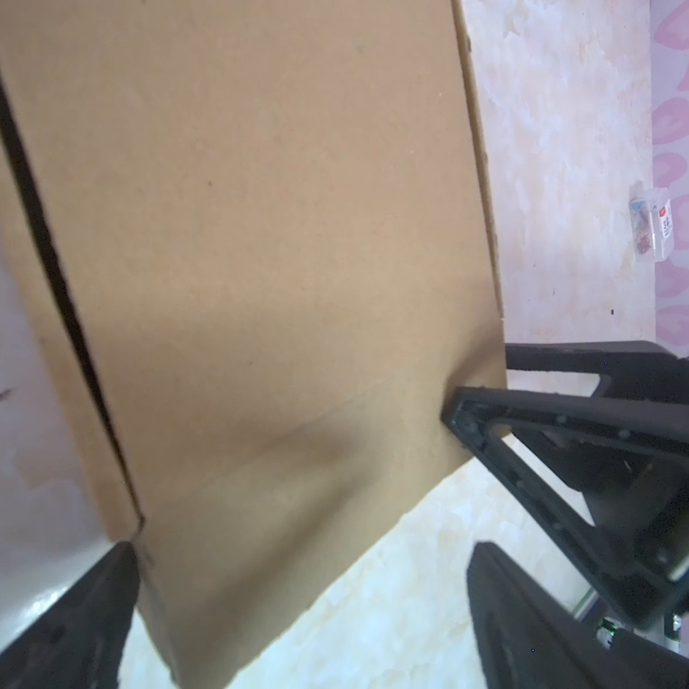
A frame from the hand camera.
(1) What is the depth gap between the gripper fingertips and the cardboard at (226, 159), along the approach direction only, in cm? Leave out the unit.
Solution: 3.7
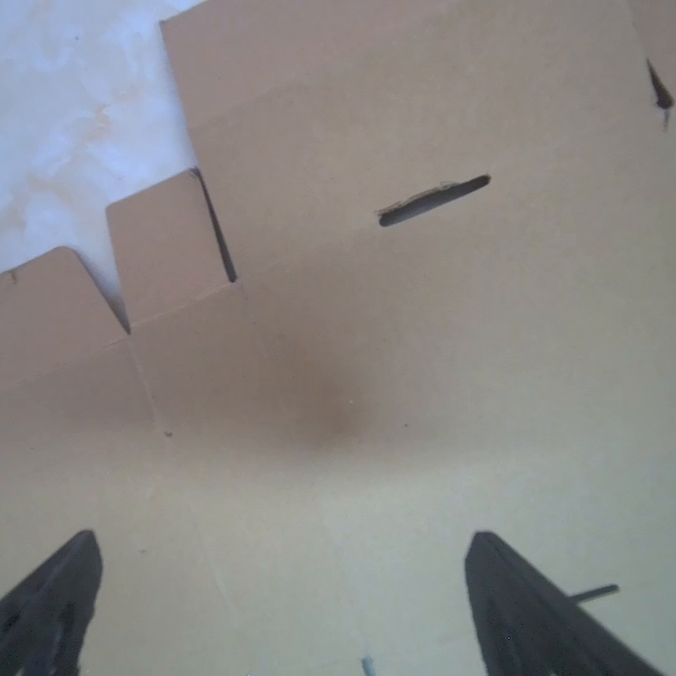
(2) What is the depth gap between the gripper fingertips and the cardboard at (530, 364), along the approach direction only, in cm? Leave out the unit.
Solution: 6.3
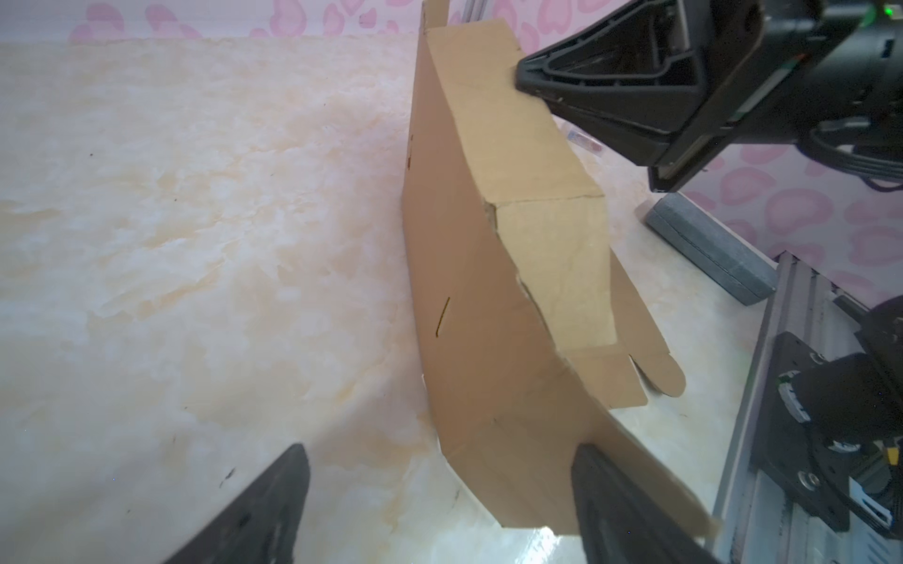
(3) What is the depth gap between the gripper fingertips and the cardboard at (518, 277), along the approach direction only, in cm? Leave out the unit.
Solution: 2.9
